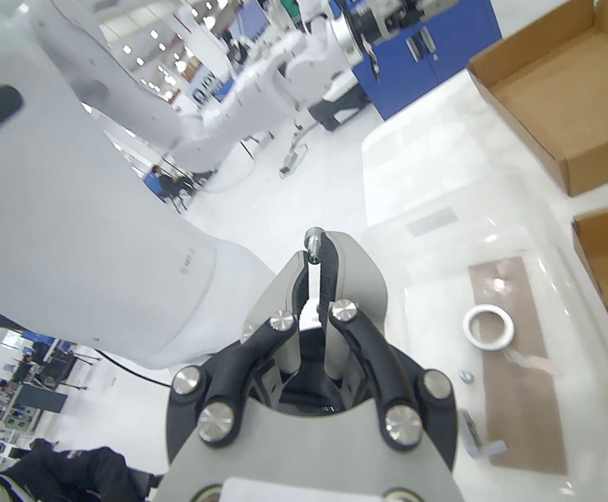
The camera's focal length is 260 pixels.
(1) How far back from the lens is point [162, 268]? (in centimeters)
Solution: 31.5 cm from the camera.
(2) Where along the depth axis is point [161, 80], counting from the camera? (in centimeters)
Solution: The depth is 461.1 cm.
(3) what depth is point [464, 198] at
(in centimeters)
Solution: Its depth is about 29.7 cm.
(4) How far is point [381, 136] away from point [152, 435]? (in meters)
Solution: The distance is about 2.611 m.
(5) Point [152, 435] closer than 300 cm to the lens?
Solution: yes
